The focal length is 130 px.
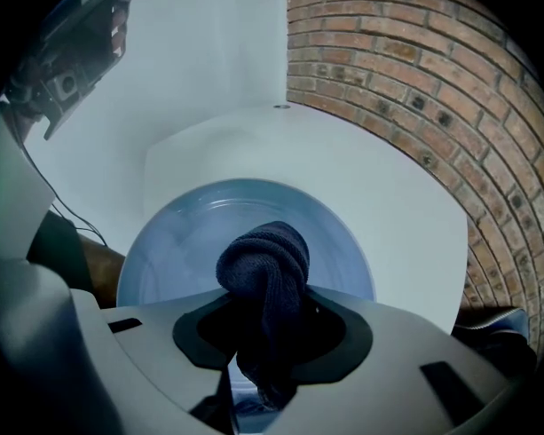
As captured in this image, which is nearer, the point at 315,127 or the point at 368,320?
the point at 368,320

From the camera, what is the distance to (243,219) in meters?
0.158

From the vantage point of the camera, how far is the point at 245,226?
153 millimetres

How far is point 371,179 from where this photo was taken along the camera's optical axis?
20.2 cm

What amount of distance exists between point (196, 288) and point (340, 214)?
188 mm

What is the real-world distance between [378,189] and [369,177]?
0.093 ft

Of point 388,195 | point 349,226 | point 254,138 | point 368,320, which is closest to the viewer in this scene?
point 368,320

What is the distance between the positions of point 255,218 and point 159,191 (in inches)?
8.00

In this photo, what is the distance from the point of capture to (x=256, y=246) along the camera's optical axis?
3.33 inches

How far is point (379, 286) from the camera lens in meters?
0.113

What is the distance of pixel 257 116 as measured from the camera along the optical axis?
14.90 inches

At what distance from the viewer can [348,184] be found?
0.195 metres

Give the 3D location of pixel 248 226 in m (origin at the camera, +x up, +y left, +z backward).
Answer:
(-0.011, 0.028, -0.152)

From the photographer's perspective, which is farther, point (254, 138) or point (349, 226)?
point (254, 138)

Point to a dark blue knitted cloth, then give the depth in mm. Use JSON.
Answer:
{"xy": [265, 259], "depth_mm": 81}

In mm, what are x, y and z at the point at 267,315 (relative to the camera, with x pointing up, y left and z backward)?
(-61, 3, -72)

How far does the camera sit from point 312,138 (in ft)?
0.913

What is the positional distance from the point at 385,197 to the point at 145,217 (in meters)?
0.396
